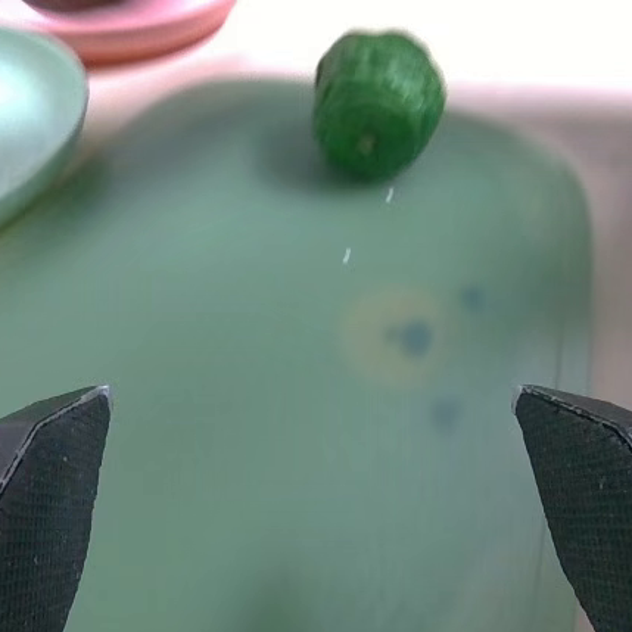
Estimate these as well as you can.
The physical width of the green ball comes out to 51 mm.
